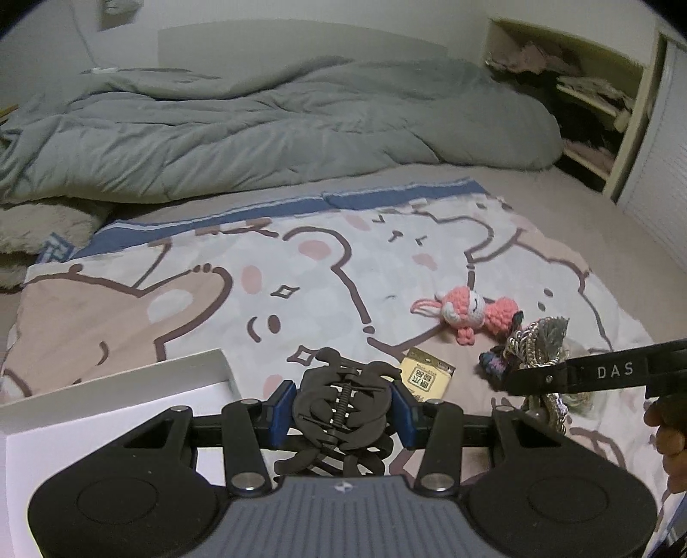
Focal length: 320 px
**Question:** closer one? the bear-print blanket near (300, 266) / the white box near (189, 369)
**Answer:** The white box.

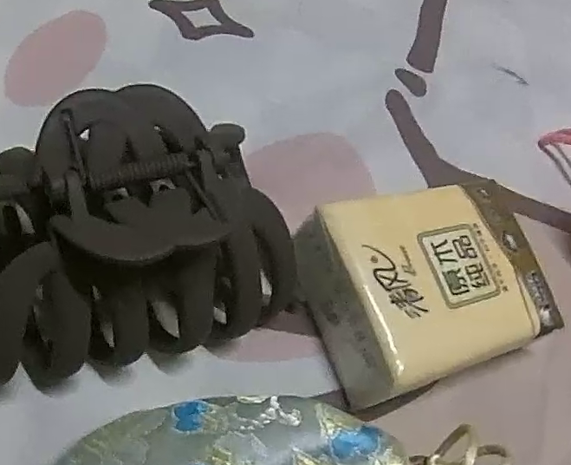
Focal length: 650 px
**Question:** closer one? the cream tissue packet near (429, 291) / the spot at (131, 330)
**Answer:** The spot at (131, 330).

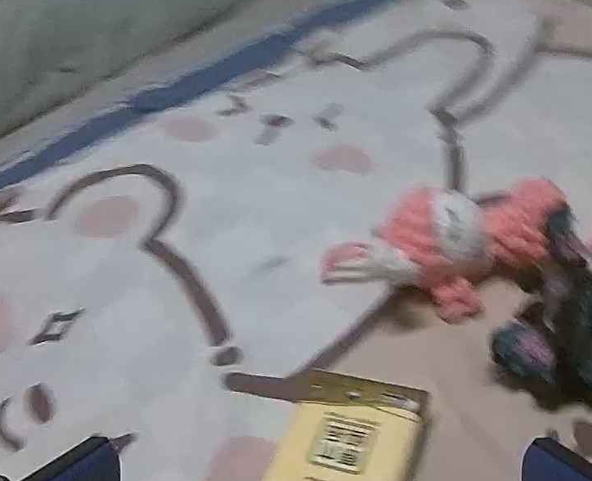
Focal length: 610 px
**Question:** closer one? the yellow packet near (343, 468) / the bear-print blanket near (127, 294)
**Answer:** The yellow packet.

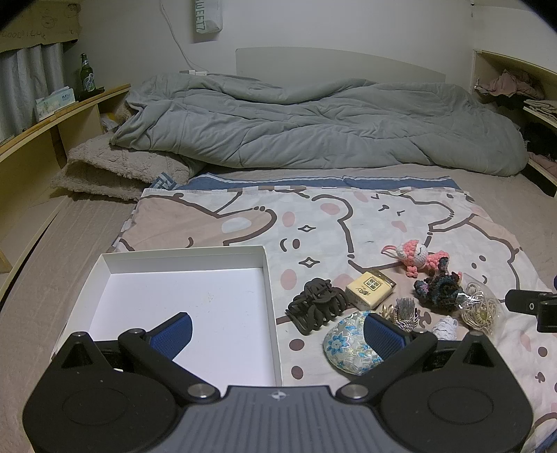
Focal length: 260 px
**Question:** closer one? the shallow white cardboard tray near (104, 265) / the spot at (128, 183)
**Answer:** The shallow white cardboard tray near (104, 265).

